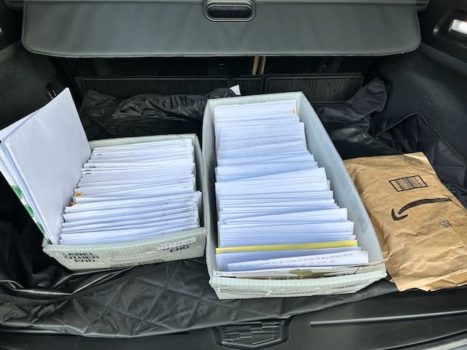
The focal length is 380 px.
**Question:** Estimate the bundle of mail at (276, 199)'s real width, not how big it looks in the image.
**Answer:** 24.3 centimeters.

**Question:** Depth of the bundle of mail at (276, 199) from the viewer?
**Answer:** 80.0 centimeters.

